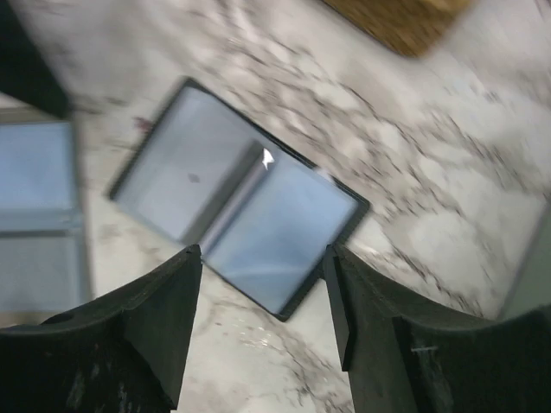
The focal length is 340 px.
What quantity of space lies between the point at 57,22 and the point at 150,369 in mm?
262

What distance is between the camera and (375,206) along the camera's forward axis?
0.782 feet

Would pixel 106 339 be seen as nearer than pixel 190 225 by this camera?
Yes

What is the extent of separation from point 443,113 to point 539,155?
72 millimetres

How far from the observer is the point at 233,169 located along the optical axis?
0.24 m

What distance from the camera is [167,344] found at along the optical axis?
0.10 metres

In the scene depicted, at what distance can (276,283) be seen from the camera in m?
0.24

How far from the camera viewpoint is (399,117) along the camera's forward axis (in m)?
0.23

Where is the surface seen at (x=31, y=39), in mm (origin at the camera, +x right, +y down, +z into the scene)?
(-126, -87, 175)

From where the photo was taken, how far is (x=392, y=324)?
6.8 cm

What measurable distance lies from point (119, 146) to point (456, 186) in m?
0.24

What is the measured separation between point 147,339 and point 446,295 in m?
0.22

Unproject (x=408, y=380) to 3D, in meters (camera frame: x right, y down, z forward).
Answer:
(0.024, 0.031, 0.060)

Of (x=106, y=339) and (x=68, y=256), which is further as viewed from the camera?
(x=68, y=256)

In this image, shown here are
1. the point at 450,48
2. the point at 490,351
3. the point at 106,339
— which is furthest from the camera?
the point at 450,48

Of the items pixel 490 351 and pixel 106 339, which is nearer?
pixel 490 351

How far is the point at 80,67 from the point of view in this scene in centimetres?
24.3

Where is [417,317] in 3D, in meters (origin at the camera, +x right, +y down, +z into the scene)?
(0.030, 0.024, 0.071)

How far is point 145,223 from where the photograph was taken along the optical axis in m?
0.25

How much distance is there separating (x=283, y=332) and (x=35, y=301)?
0.18 m

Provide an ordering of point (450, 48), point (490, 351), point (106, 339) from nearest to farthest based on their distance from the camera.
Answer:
point (490, 351) < point (106, 339) < point (450, 48)

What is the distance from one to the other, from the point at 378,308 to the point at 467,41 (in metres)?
0.23

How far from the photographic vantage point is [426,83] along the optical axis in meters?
0.23
